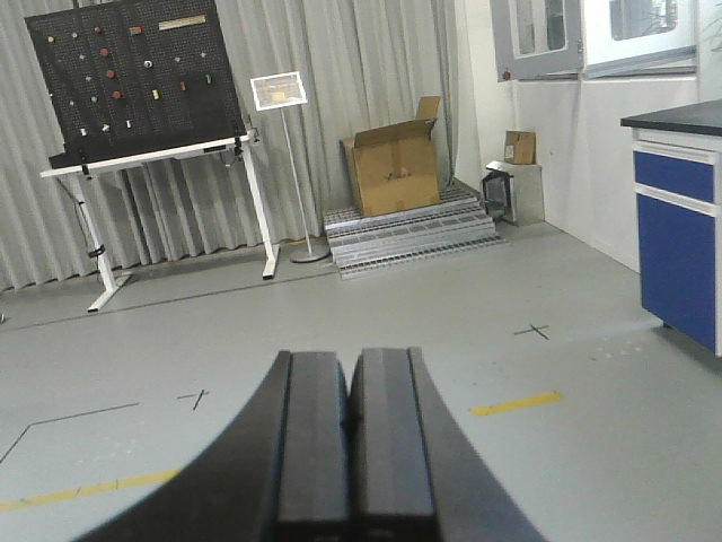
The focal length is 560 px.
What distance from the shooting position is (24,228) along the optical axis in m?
3.90

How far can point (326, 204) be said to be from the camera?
13.298 ft

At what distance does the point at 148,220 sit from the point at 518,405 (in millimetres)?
2965

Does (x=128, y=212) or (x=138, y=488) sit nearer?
(x=138, y=488)

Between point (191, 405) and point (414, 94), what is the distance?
2.60 m

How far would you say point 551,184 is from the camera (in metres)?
3.33

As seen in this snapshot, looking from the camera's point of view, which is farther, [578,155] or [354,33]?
[354,33]

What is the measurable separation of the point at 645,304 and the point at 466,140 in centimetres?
217.4

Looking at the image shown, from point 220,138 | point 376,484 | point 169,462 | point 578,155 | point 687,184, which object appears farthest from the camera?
point 220,138

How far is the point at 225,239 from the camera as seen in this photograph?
3962 mm

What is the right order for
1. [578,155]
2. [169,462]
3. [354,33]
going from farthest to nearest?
1. [354,33]
2. [578,155]
3. [169,462]

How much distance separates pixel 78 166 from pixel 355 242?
159.8 centimetres

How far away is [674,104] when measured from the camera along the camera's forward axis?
2049mm

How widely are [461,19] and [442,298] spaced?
2060mm

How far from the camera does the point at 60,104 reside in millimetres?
3042

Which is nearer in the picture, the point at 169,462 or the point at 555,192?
the point at 169,462

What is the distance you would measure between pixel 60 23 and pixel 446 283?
241.7cm

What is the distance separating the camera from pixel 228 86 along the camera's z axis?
306.5 cm

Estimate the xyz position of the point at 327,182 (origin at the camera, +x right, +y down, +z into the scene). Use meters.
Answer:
(-0.153, -0.461, 4.016)

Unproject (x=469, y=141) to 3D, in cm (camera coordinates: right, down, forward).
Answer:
(84.8, -73.5, 392.9)

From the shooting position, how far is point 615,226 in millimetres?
2677

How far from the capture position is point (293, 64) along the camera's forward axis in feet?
12.29

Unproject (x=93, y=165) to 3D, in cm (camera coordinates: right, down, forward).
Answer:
(-141.5, -44.8, 310.7)
